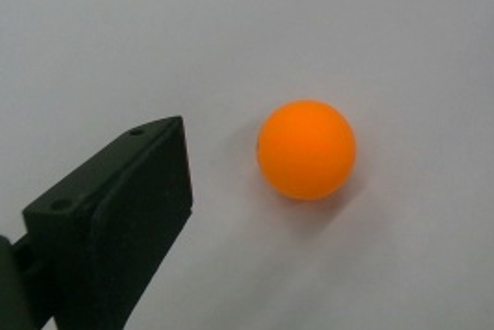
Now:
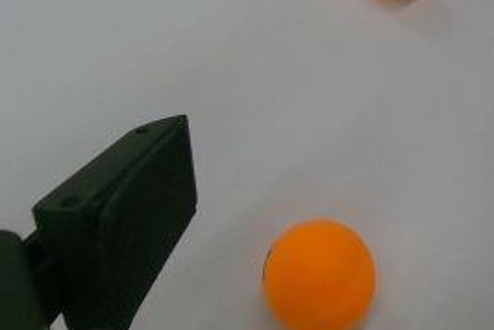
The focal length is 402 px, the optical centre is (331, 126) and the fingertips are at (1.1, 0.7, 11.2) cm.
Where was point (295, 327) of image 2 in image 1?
[287, 190]
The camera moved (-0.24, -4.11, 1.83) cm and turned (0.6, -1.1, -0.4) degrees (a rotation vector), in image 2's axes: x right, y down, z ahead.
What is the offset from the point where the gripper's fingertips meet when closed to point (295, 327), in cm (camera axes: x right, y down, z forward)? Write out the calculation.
Match in image 1: (287, 190)
Lens distortion: small
Without the rotation = (287, 190) rotated by (-0.6, 1.1, 0.4) degrees = (294, 194)
Parallax in y = 194 − 327 = -133 px
Pixels from centre = 194 − 126 = 68 px
Depth = (focal length × move down − pixels from centre × move ahead) / parallax = (402 × (-4.11) − 68 × 1.83) / (-133) = (-1652.22 − 124.44) / (-133) = -1776.66 / (-133) = 13.4 cm
Right of the camera = (x − centre x) × depth / focal length = (295 − 331) × 13.4 / 402 = -1.2 cm
Down from the camera = (y − centre y) × depth / focal length = (327 − 126) × 13.4 / 402 = 6.7 cm
From the fingertips = (right, down, depth) − fingertips = (-1.2, 6.7, 13.4) − (1.1, 0.7, 11.2) = (-2.3, 6.0, 2.2) cm
Is that point where the fingertips would close? no
